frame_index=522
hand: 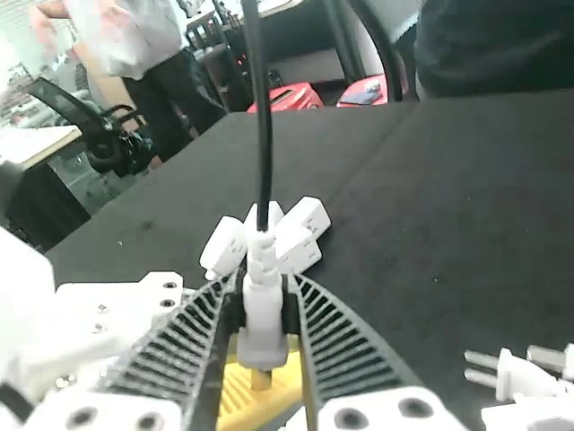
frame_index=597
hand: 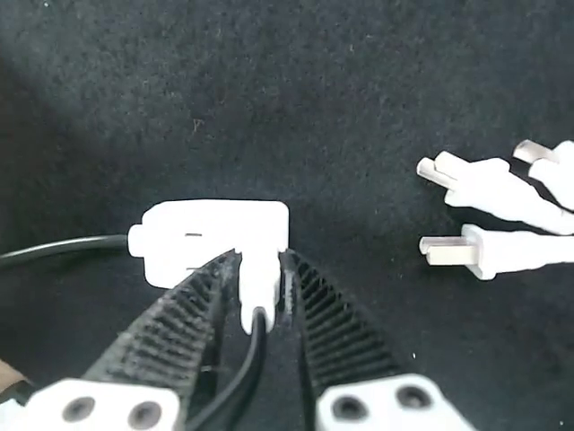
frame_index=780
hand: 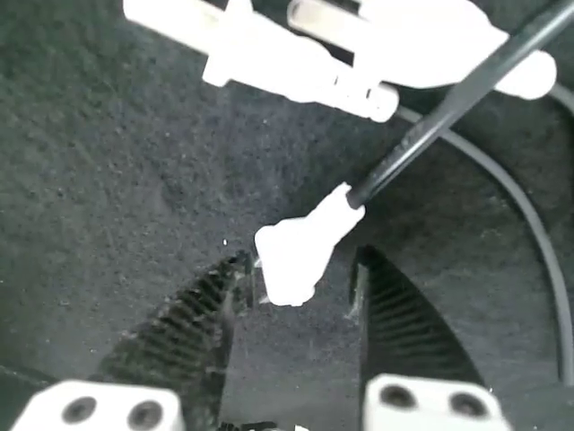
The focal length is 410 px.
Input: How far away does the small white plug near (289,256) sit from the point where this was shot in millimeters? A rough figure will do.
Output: 115
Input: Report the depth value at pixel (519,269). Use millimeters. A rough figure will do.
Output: 124
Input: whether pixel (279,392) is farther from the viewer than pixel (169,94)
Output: Yes
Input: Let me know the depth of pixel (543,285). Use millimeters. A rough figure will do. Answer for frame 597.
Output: 145
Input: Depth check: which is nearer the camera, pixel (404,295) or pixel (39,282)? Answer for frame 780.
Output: pixel (404,295)
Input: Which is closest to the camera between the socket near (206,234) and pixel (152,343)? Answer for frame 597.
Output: pixel (152,343)
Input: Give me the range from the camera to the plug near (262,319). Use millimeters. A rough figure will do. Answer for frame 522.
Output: 117
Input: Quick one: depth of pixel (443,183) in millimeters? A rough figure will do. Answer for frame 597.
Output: 133
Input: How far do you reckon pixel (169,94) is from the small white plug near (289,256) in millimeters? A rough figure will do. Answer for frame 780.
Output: 53
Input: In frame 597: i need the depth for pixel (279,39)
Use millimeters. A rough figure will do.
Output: 136
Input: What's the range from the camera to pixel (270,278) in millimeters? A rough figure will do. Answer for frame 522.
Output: 115
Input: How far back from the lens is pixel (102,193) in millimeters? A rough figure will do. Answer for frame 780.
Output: 124
